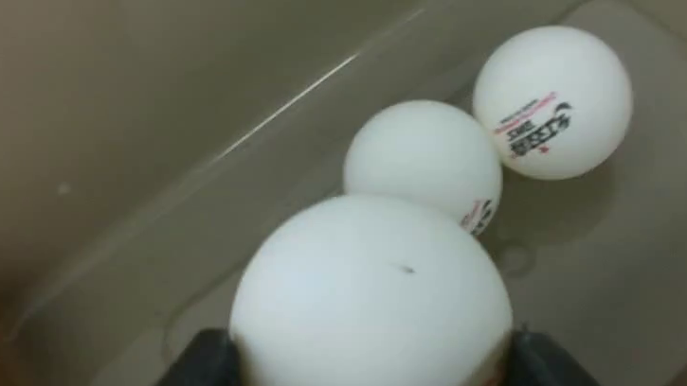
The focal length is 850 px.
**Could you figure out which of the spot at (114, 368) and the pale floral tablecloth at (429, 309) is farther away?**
Pale floral tablecloth not visible

**How far would I have to move to get from the spot at (599, 126) to the spot at (215, 267) in a straight line?**
11.6 centimeters

**Who's farther from the camera here, the spot at (138, 58) or the table tennis ball at (365, 288)?**
The spot at (138, 58)

